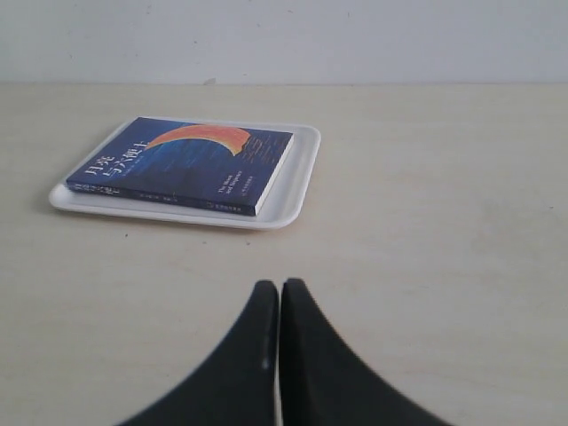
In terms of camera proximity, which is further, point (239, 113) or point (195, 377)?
point (239, 113)

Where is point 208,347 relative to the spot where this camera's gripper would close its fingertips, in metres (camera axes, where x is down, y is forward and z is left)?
(0.074, 0.186, 0.051)

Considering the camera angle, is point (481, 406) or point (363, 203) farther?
point (363, 203)

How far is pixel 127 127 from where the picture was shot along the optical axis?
0.551 meters

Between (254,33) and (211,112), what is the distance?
5.18 inches

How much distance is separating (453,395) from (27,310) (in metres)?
0.313

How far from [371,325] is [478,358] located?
7.0 cm

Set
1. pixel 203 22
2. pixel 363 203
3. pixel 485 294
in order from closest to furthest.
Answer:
pixel 485 294 → pixel 363 203 → pixel 203 22

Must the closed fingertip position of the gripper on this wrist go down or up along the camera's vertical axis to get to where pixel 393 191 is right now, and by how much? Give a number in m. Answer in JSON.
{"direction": "up", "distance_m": 0.036}

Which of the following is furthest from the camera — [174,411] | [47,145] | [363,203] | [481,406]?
[47,145]

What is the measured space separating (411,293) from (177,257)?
196 millimetres

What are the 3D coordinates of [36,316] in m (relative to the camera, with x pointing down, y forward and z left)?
(0.093, 0.339, 0.188)

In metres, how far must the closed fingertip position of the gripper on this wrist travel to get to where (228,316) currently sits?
0.218

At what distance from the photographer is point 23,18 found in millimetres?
666

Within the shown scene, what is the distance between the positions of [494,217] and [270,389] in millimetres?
378

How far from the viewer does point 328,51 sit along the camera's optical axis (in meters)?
0.628

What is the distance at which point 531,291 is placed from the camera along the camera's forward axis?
0.327 meters

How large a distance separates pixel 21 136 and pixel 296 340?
0.617m

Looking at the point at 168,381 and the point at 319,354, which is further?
the point at 168,381

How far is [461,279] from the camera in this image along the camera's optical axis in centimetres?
34.1

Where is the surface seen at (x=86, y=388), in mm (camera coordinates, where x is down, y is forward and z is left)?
(126, 288, 128)

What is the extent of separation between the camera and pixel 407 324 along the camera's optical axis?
1.019 ft

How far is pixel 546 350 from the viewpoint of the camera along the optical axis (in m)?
0.288

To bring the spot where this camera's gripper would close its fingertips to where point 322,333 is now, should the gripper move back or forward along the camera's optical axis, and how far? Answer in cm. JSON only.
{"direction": "back", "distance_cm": 3.3}

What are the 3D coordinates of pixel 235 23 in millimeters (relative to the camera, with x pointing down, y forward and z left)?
(-244, 623, 67)

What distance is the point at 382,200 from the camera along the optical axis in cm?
42.5

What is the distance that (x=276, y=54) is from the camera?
642mm
